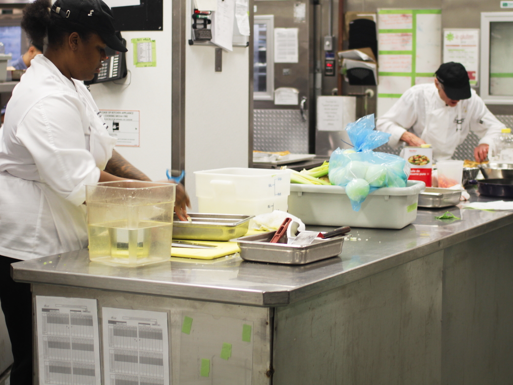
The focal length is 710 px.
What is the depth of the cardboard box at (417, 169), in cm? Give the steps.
Endpoints: (428, 146), (428, 187)
Physical span ≈ 19.4 cm
Apparent span = 187 − 146 = 41 px
Distance = focal length × physical span / apparent span = 710 × 19.4 / 41 = 336.0 cm
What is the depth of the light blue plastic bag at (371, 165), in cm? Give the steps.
Endpoints: (361, 117), (405, 186)
Physical span ≈ 29.7 cm
Apparent span = √((405 − 361)² + (186 − 117)²) = 82 px
Distance = focal length × physical span / apparent span = 710 × 29.7 / 82 = 257.2 cm
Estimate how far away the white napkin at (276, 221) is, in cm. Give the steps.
Endpoints: (249, 220), (305, 230)
Physical span ≈ 17.7 cm
Apparent span = √((305 − 249)² + (230 − 220)²) = 57 px
Distance = focal length × physical span / apparent span = 710 × 17.7 / 57 = 220.5 cm
